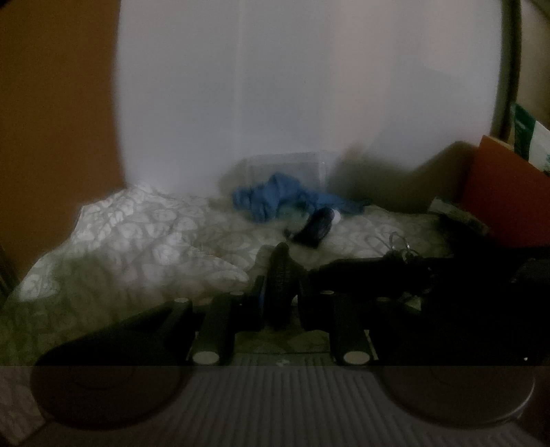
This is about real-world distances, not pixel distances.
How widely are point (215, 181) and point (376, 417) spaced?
0.577 feet

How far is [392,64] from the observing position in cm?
16.0

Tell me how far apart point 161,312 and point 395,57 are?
0.23m

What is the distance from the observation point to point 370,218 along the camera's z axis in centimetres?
17.7

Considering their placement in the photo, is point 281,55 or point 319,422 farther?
point 281,55

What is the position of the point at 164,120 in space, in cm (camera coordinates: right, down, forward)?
(-8.7, -7.9, 15.3)

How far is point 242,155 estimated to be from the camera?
6.94 inches

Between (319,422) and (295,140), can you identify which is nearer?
(319,422)

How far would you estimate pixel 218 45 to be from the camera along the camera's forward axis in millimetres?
134

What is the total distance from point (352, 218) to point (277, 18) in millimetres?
158

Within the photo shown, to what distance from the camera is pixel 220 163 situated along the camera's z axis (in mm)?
176

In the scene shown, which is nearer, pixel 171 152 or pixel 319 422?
pixel 319 422

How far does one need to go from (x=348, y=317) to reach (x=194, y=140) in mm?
153

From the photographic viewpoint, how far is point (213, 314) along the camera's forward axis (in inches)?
3.26

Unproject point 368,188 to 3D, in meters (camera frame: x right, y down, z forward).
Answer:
(0.072, -0.037, 0.206)

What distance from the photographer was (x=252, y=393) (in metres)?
0.05

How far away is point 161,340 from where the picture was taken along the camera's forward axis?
0.06 meters

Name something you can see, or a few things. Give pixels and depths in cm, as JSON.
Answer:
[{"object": "black hand grip", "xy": [279, 271], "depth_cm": 11.8}]
